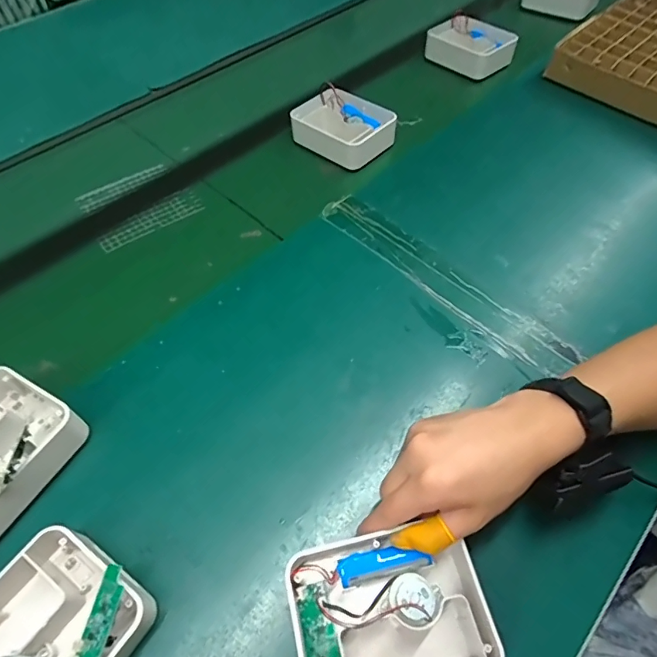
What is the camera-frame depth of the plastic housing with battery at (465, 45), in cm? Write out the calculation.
Edge pixels: (426, 33), (511, 62)
True size across the line of sight ≈ 15.5 cm
Apparent size = √((511 − 426)² + (62 − 33)²) = 90 px
Focal length ≈ 450 px
Depth = focal length × true size ÷ apparent size = 450 × 15.5 ÷ 90 = 77.5 cm
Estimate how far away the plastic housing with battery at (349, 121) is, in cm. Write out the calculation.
Edge pixels: (296, 107), (388, 148)
True size across the line of sight ≈ 14.6 cm
Apparent size = √((388 − 296)² + (148 − 107)²) = 101 px
Depth = focal length × true size ÷ apparent size = 450 × 14.6 ÷ 101 = 65.0 cm
